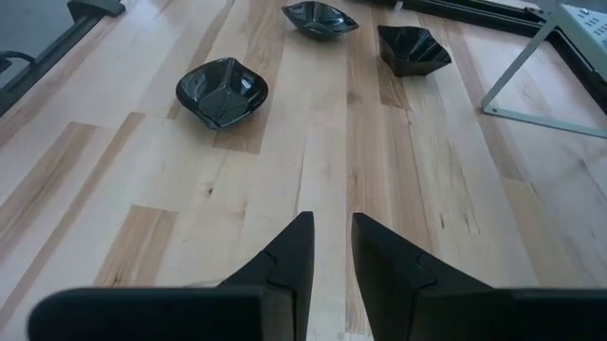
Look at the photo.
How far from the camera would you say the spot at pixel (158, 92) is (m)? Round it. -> 0.33 m.
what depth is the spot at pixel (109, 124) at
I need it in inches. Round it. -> 11 in.
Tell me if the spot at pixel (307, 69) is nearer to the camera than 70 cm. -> Yep.
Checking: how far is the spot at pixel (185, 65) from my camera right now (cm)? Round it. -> 36 cm.
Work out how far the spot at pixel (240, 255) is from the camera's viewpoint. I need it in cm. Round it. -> 24 cm.
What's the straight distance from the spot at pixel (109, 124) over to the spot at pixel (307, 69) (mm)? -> 236 mm.
